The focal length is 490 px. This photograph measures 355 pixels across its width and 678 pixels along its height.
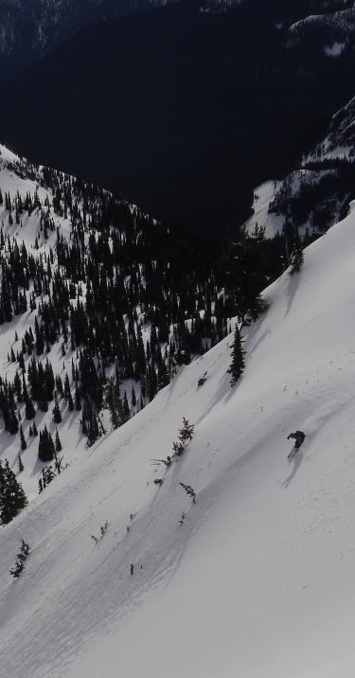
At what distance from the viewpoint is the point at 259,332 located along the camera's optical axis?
136 ft

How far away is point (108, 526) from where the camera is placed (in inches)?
1138

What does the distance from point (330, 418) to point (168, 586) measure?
34.8 ft

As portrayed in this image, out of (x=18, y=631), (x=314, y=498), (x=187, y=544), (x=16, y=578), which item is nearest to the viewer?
(x=314, y=498)

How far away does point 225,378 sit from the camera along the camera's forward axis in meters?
38.8

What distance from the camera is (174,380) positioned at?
49183 mm

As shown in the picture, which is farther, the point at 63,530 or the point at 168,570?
the point at 63,530

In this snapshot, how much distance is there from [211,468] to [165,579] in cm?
618

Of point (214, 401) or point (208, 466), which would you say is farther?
point (214, 401)

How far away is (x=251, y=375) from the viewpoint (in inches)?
1370

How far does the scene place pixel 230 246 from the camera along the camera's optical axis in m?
48.3

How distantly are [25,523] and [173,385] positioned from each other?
58.9 feet

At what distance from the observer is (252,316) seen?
44687 mm

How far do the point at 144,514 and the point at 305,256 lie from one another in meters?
29.7

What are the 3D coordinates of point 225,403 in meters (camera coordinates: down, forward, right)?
(4.50, 33.65, 3.36)

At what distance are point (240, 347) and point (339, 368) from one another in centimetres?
1231

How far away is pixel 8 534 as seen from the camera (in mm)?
41518

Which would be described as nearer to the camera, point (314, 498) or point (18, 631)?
point (314, 498)

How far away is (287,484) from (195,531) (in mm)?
5244

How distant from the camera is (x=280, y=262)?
62.0 m

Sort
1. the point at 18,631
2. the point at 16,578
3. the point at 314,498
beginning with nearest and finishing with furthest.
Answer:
the point at 314,498 → the point at 18,631 → the point at 16,578

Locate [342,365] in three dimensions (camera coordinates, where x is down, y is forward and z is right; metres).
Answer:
(1.43, 25.84, 8.76)

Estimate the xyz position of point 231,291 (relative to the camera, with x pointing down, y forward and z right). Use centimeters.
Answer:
(-468, 4755, 530)
